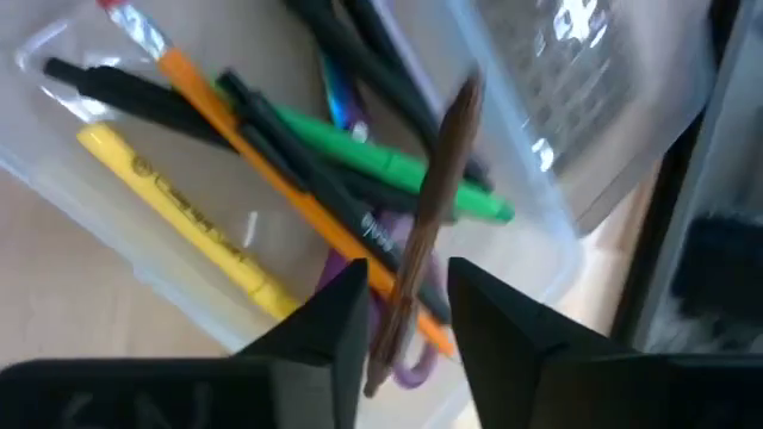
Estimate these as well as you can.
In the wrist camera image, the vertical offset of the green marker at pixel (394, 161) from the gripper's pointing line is 0.023 metres up.
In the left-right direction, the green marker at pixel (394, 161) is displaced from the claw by 0.005 metres left.
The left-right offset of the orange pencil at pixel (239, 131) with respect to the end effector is 0.057 metres left.
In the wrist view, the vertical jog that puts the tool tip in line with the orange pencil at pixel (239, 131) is 0.037 metres up.
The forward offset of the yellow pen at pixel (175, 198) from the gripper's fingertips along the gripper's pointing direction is 0.032 metres.
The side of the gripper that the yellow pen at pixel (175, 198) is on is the left.
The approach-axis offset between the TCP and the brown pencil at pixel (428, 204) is 0.007 metres.
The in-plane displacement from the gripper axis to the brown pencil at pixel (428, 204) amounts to 0.003 metres right and 0.020 metres up.
